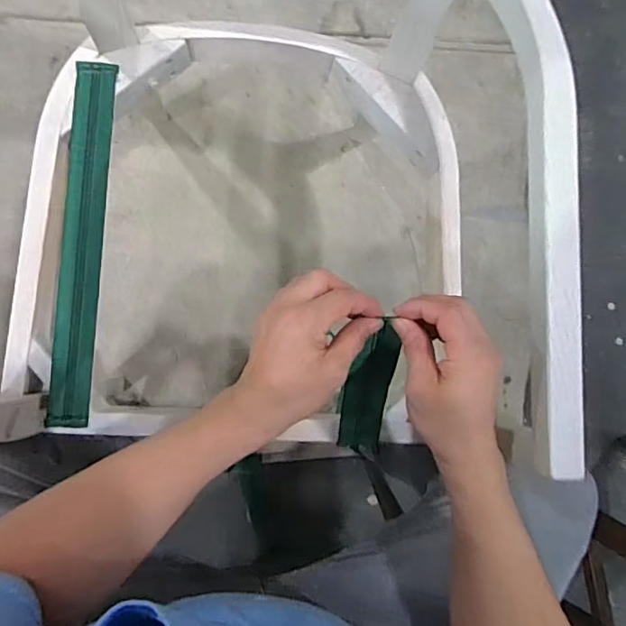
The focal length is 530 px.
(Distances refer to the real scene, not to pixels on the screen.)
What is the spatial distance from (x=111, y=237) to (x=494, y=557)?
0.833 m

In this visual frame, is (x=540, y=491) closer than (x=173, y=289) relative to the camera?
Yes

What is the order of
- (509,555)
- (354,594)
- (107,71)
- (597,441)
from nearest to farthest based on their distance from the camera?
1. (509,555)
2. (354,594)
3. (107,71)
4. (597,441)

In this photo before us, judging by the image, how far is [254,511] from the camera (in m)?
1.019

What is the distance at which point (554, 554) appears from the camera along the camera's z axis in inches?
21.39

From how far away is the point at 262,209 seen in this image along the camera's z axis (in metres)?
1.034

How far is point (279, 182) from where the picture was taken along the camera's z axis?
3.398ft

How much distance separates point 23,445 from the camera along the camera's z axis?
0.572 meters

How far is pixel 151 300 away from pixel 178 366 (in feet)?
0.441

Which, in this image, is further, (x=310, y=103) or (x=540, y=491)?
(x=310, y=103)

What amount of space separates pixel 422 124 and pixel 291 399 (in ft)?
1.310

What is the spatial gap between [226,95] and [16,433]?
0.736 m

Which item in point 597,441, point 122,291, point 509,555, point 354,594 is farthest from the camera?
point 597,441

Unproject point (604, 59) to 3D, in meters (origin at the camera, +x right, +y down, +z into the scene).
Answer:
(0.583, -0.506, 1.068)

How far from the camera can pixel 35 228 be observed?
590 mm

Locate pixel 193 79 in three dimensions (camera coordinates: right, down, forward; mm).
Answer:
(-225, -440, 1007)

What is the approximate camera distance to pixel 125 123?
0.981 metres

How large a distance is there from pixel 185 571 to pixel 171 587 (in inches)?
0.72

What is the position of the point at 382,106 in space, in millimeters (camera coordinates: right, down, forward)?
(84, -247, 640)

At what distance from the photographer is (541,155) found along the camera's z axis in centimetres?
45.5

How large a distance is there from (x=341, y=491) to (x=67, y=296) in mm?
659

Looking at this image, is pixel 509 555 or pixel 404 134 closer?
pixel 509 555

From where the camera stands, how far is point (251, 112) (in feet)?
3.392
